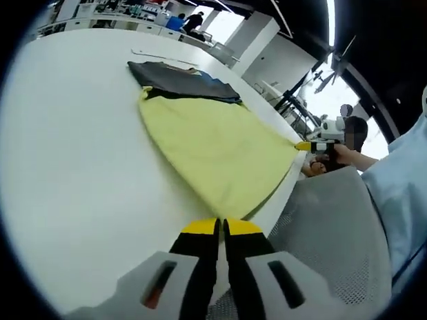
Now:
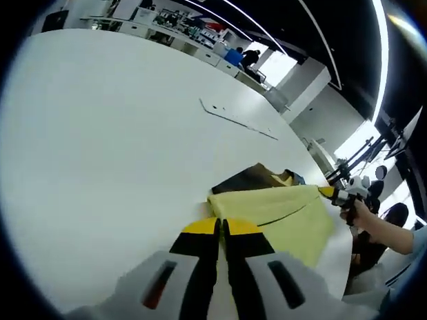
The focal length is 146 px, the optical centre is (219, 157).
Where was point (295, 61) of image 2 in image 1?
[242, 17]
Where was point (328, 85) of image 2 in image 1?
[277, 34]
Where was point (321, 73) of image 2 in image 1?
[269, 24]
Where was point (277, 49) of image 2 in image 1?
[223, 9]
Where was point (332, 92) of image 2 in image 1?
[282, 41]
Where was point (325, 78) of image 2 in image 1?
[273, 29]
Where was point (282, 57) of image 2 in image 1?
[229, 15]
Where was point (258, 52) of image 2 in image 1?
[201, 13]
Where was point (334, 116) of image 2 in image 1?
[288, 62]
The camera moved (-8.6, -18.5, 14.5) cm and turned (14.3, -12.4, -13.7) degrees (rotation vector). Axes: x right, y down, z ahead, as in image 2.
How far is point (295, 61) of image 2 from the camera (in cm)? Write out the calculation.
Match in image 1: (242, 17)
Lens distortion: too large to triangulate
Estimated depth ≈ 384.5 cm
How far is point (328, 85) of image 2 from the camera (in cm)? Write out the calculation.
Match in image 1: (277, 34)
Lens distortion: too large to triangulate
Estimated depth ≈ 341.2 cm
